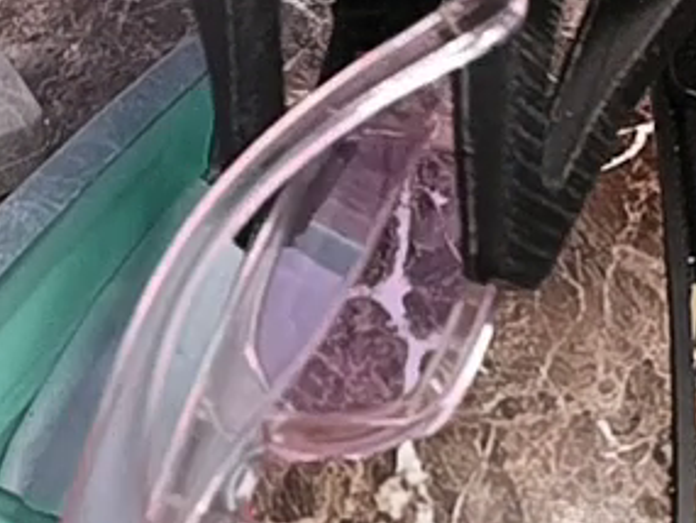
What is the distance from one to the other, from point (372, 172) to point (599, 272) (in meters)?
0.235

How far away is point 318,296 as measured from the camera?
4.63 inches

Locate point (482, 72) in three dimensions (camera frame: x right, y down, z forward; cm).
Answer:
(1.8, -2.6, 11.0)

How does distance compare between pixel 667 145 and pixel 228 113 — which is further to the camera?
pixel 667 145

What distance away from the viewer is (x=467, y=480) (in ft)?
0.881

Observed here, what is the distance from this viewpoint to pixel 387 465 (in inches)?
10.59

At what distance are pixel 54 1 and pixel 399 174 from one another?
0.378 m

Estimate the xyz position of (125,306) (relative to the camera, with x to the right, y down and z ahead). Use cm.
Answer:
(-7.7, 1.5, 28.4)

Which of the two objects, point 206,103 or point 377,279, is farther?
point 206,103

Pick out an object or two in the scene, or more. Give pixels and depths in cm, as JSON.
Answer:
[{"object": "open teal-lined case", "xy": [91, 309], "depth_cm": 27.6}]

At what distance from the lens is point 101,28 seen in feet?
1.375

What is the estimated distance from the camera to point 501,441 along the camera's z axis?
279mm

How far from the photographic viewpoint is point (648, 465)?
0.909 feet

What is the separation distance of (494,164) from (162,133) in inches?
6.66

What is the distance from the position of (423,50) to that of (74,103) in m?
0.305

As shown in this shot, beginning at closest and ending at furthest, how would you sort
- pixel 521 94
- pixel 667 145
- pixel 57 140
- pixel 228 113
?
1. pixel 521 94
2. pixel 228 113
3. pixel 57 140
4. pixel 667 145

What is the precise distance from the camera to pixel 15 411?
249 millimetres

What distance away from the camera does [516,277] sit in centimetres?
11.8
